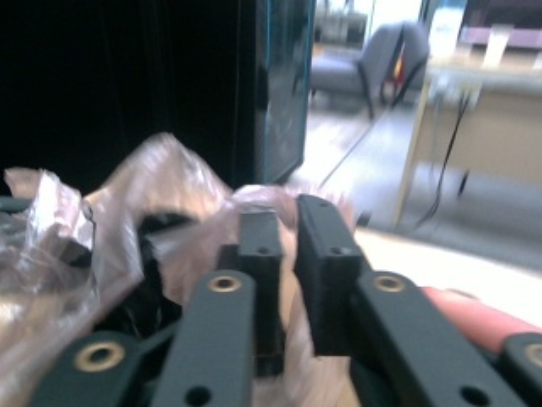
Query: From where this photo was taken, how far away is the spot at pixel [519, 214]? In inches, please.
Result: 75.9 inches.
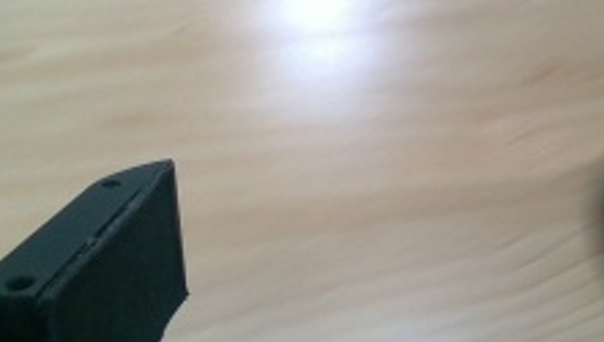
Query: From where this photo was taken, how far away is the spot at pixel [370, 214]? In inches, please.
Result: 9.6 inches.
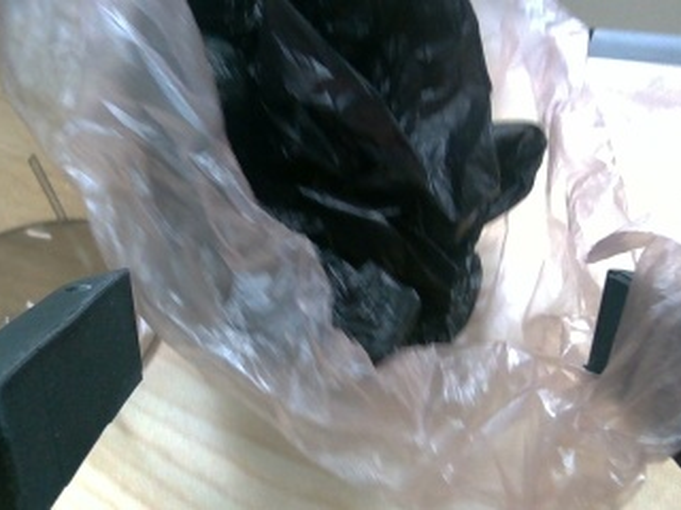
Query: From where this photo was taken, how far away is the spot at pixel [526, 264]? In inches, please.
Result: 8.1 inches.
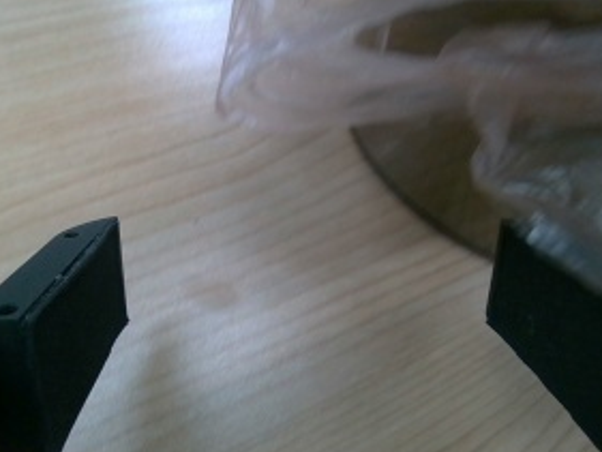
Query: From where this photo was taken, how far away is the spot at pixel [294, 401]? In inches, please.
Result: 4.4 inches.
